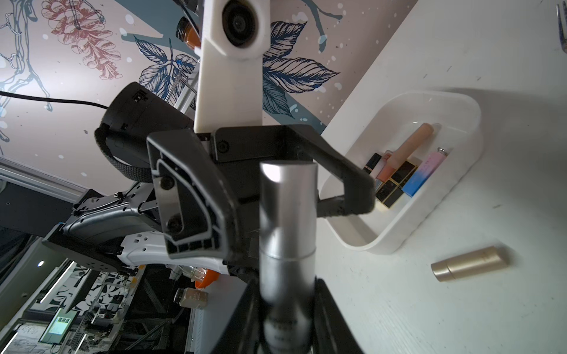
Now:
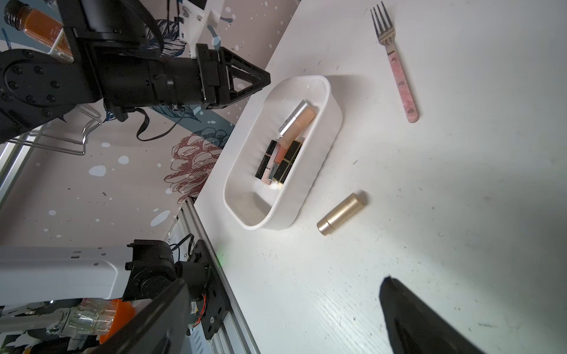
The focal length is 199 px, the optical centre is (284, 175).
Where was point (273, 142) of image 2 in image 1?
[376, 155]
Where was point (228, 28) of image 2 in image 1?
[336, 26]
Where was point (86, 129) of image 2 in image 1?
hidden
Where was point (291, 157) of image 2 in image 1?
[400, 179]
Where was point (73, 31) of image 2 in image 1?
moved
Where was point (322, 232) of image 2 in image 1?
[437, 276]
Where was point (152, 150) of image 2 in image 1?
hidden
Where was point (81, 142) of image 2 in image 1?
hidden
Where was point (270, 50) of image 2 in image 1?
[377, 46]
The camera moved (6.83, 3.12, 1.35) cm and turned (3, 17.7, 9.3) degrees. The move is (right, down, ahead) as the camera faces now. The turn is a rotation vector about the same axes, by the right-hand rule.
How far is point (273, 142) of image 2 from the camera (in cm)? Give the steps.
In image 1: (376, 155)
Lens distortion: small
With the camera's turn undone = (376, 155) rotated by (-3, -17.7, -9.3) degrees = (306, 158)
Shift in x = 306 - 273 = 33 px
Pixels from centre = 306 - 284 = 22 px
Depth = (focal length · move right - pixels from centre · move ahead) / shift = (199 · 6.83 - 22 · 1.35) / 33 = (1359.17 - 29.7) / 33 = 1329.47 / 33 = 40.3 cm
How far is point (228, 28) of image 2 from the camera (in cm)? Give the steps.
In image 1: (336, 26)
Lens distortion: small, but non-square pixels can throw off triangulation
Depth ≈ 58.1 cm
